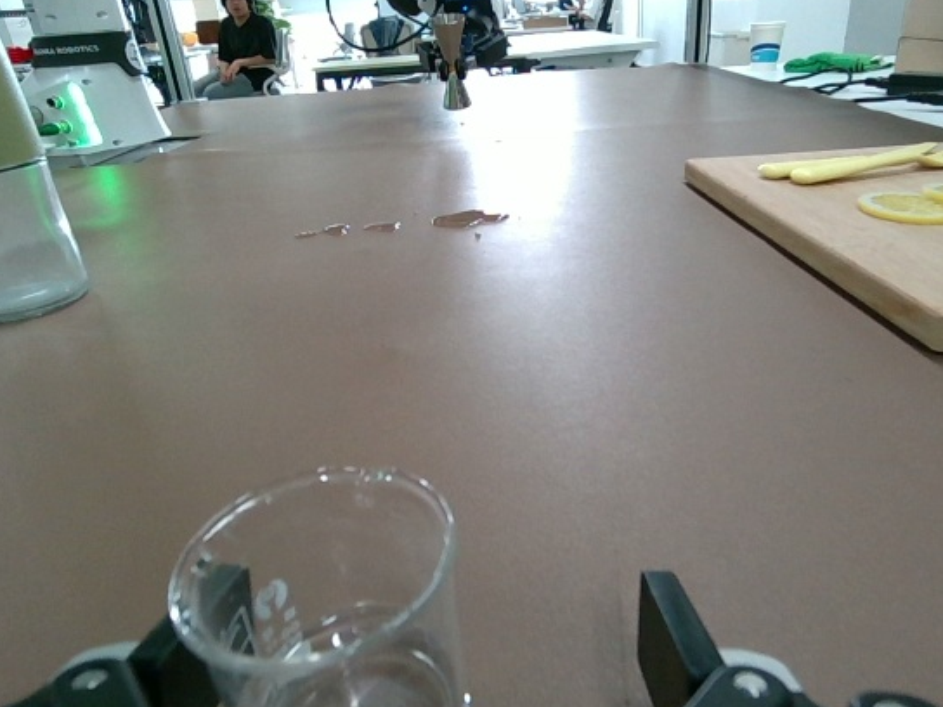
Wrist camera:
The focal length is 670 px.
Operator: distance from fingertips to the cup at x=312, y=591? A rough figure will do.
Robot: 4 centimetres
